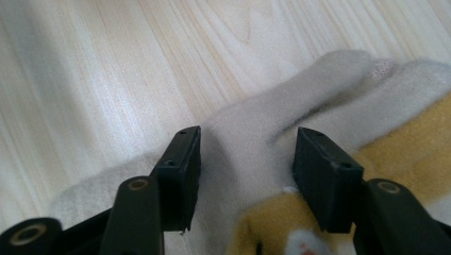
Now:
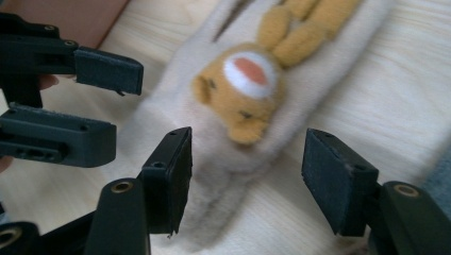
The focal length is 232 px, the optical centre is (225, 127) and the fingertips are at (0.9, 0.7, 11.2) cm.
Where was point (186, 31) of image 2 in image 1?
[238, 53]
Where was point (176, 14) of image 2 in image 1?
[235, 13]
